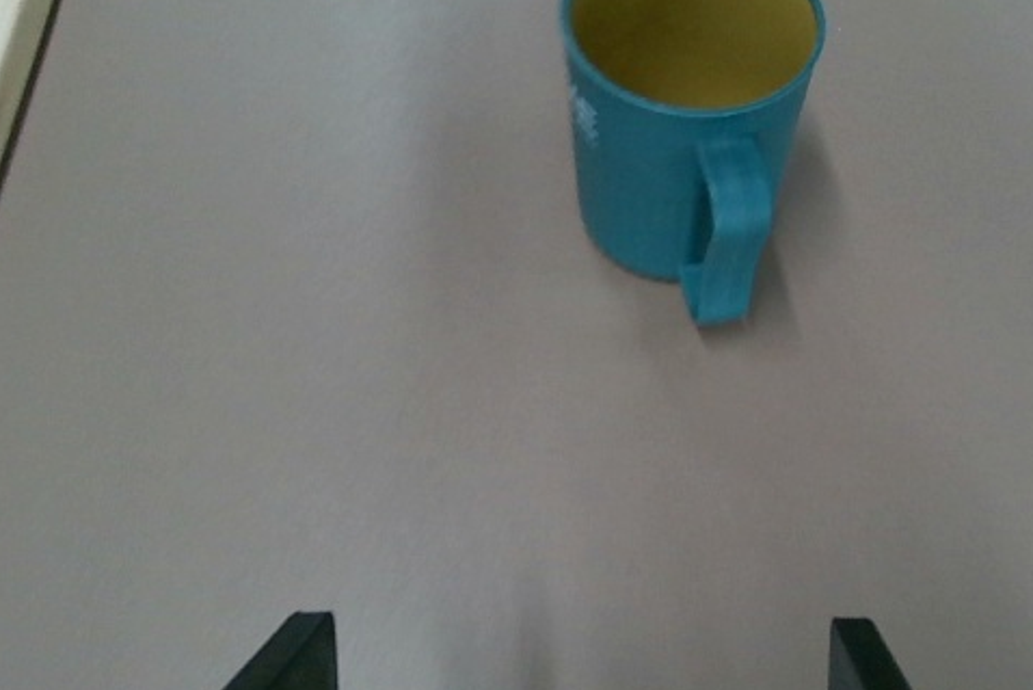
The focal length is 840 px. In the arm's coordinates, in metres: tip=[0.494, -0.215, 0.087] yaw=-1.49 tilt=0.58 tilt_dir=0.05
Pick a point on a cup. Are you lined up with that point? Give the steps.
Cup: pixel (688, 135)
Going straight down, the gripper lands at: (601, 673)
Error right in the picture ≈ 0.026 m
Error up in the picture ≈ 0.137 m
Picture right, in the arm's axes = (cos(yaw), sin(yaw)) = (cos(-1.49), sin(-1.49)) = (0.081, -0.997)
Picture up, in the arm's axes = (-sin(yaw), cos(yaw)) = (0.997, 0.081)
Move = error right * picture right + error up * picture up = 0.026 * (0.081, -0.997) + 0.137 * (0.997, 0.081) = (0.139, -0.015) m
New position = tip + move = (0.494, -0.215) + (0.139, -0.015) = (0.633, -0.230) m
Distance to move = sqrt(0.139^2 + (-0.015)^2) = 0.140 m
Lined up (within 0.02 m)? 0.140 >= 0.02, so no
